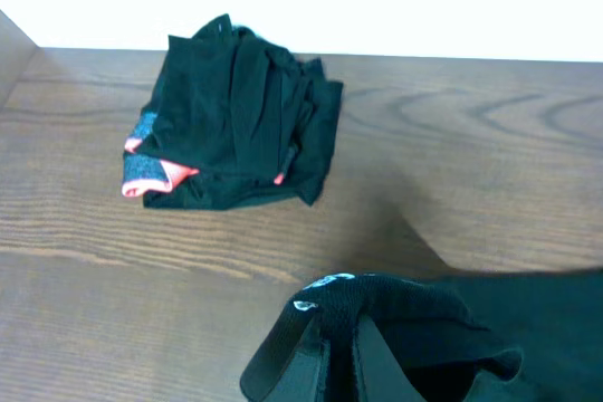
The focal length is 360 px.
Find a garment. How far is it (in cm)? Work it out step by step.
Location: (242, 106)
Edges: (152, 98), (329, 165)
Size in the image = √((329 - 152)² + (165 - 98)²) = 189 px
Actual size ≈ 21.7 cm
Depth = focal length × actual size / size in the image = 360 × 21.7 / 189 = 41.3 cm
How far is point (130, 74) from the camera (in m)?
0.573
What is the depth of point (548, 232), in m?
0.420
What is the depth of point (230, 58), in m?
0.419
